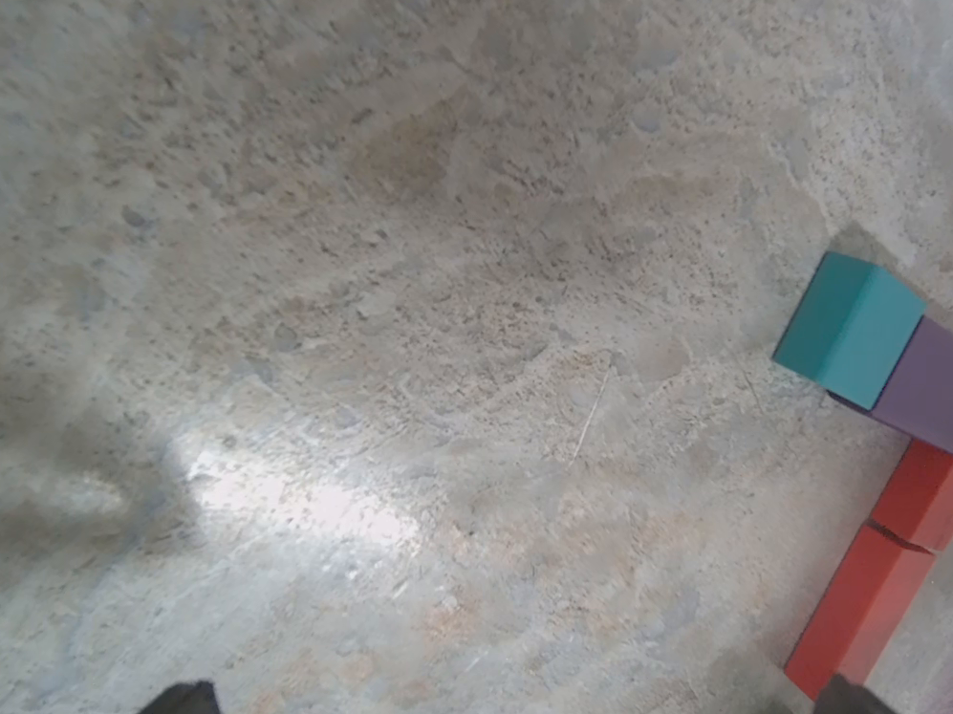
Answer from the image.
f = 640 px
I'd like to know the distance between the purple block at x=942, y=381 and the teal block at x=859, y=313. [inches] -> Roughly 2.0 in
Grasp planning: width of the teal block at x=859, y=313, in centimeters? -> Roughly 3.0 cm
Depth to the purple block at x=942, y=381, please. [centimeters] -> Roughly 18.3 cm
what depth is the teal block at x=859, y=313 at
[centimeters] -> Roughly 15.4 cm
